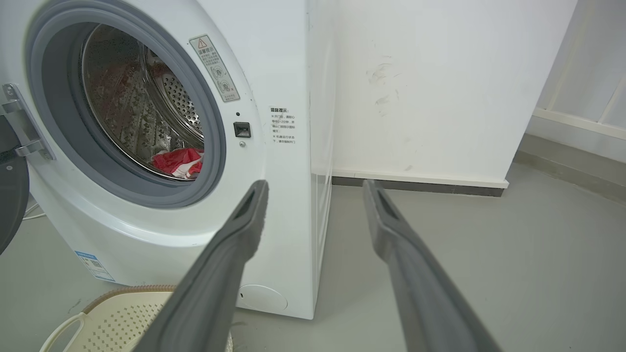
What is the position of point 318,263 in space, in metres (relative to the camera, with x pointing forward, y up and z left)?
(0.555, -0.210, -0.017)

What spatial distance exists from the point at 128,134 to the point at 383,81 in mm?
801

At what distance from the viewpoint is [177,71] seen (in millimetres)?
310

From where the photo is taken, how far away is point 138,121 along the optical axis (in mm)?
689

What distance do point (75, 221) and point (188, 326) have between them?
0.671 metres

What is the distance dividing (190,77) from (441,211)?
0.917 m

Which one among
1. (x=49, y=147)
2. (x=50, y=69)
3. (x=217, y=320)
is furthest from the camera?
(x=49, y=147)

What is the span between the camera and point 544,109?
1.119 meters

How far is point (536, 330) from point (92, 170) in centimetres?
102.1

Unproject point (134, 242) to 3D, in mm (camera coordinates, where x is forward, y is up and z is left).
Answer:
(504, -150, 378)

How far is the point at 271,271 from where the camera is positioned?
18.77 inches

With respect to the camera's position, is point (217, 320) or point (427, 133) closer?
point (217, 320)

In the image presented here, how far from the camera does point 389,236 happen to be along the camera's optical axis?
0.275ft

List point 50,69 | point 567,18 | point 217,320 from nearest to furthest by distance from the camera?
point 217,320 → point 50,69 → point 567,18

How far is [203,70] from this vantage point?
308mm

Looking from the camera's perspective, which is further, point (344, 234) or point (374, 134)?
point (374, 134)

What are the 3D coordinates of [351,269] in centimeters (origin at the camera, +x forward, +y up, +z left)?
(70.1, -28.5, -11.8)

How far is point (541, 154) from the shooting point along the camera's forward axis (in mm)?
1127

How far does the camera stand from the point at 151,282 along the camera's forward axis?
58.7 cm

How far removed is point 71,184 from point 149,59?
0.409 m

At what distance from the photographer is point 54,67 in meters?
0.370

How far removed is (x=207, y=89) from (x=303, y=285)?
39.9cm

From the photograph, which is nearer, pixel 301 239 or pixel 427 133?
pixel 301 239
